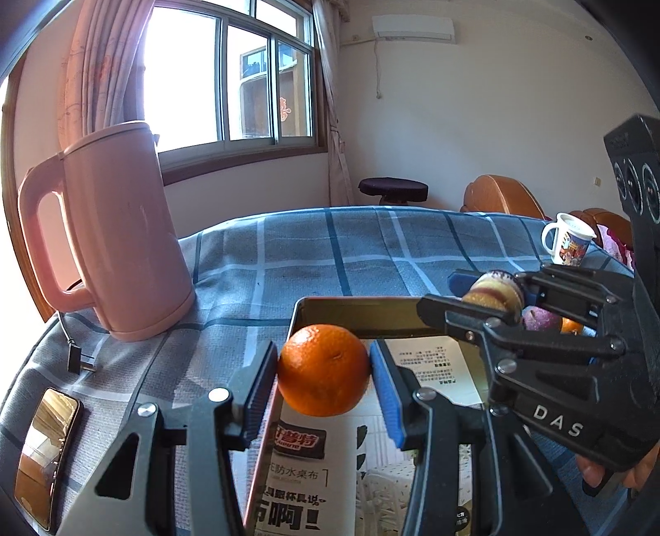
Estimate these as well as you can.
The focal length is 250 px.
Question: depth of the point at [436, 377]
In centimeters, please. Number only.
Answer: 18.2

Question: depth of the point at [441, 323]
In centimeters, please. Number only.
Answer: 11.9

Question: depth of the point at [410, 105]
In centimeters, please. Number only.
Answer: 186.7

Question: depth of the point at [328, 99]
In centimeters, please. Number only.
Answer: 183.5

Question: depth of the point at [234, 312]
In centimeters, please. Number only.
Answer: 26.2

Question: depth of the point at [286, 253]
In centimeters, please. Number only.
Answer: 33.7

